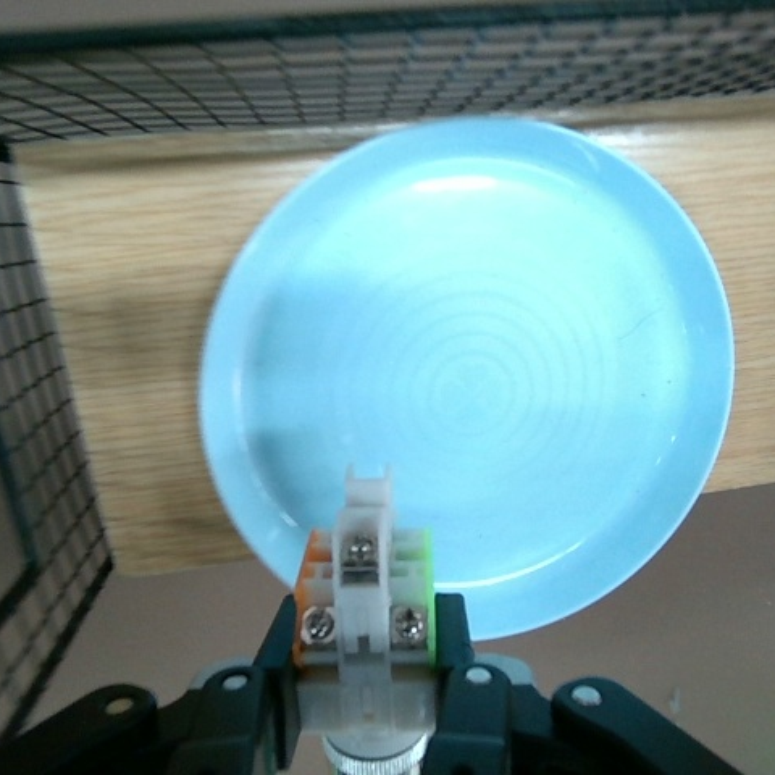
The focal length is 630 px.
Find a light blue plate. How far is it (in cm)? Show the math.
Pixel: (473, 372)
Endpoints: (218, 297), (722, 442)
Size in the image = sqrt((722 - 218)^2 + (442 - 297)^2) = 524 px
True size ≈ 18.5 cm
Depth = focal length * true size / size in the image = 630 * 18.5 / 524 = 22.2 cm
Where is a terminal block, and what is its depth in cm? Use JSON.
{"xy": [364, 565], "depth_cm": 12.4}
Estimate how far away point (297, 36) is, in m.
0.115
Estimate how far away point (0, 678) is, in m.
0.169
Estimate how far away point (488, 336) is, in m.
0.225
